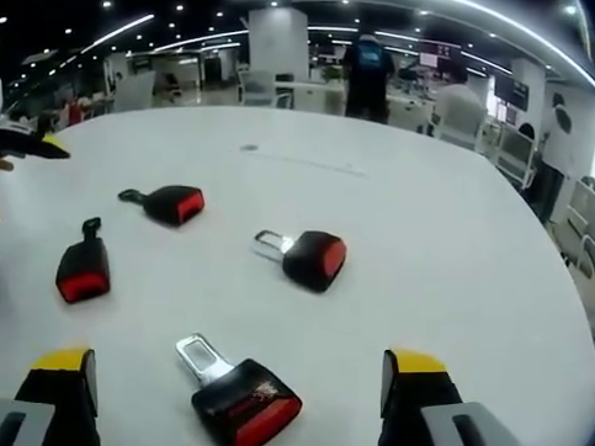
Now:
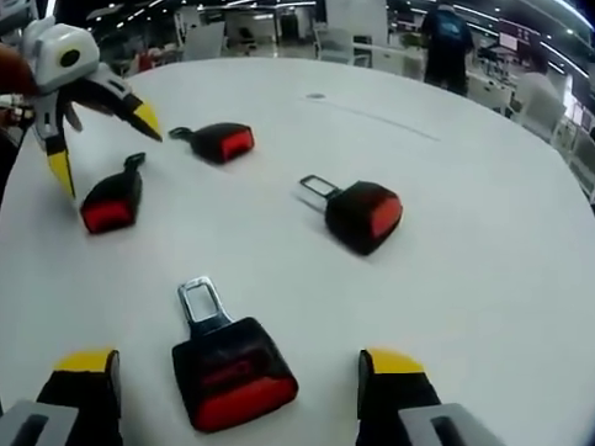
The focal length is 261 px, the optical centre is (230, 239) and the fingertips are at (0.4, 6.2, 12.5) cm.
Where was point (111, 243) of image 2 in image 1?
[91, 311]
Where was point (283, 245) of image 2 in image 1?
[252, 295]
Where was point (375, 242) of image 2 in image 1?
[328, 281]
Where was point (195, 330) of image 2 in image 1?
[203, 380]
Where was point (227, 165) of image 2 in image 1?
[182, 226]
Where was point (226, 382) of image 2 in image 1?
[248, 410]
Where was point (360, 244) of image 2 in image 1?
[316, 285]
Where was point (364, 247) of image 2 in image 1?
[319, 286]
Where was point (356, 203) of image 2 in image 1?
[308, 251]
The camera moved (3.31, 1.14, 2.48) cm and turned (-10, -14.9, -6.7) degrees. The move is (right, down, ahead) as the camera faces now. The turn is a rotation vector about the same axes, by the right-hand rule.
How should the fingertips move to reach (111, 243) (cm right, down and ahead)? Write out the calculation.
Same point in image 1: (91, 311)
Lens distortion: too large to triangulate
Depth by eye ≈ 21.7 cm
Right of the camera ≈ -10.6 cm
Down from the camera ≈ 0.4 cm
From the fingertips = (right, down, depth) - fingertips = (-10.6, 0.4, 21.7) - (0.4, 6.2, 12.5) = (-11.0, -5.8, 9.2) cm
Between the fingers? no
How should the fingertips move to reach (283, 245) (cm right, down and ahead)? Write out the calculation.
Same point in image 1: (252, 295)
Lens distortion: small
With the camera's turn undone = (252, 295) rotated by (10, 14.9, 6.7) degrees = (318, 257)
Shift in x = 318 - 283 = 35 px
Pixels from centre = 318 - 230 = 88 px
Depth = (focal length × move right - pixels from centre × move ahead) / shift = (261 × 3.31 - 88 × 2.48) / 35 = (863.91 - 218.24) / 35 = 645.67 / 35 = 18.4 cm
Right of the camera ≈ 3.9 cm
Down from the camera ≈ 0.5 cm
From the fingertips = (right, down, depth) - fingertips = (3.9, 0.5, 18.4) - (0.4, 6.2, 12.5) = (3.5, -5.7, 5.9) cm
Between the fingers? no
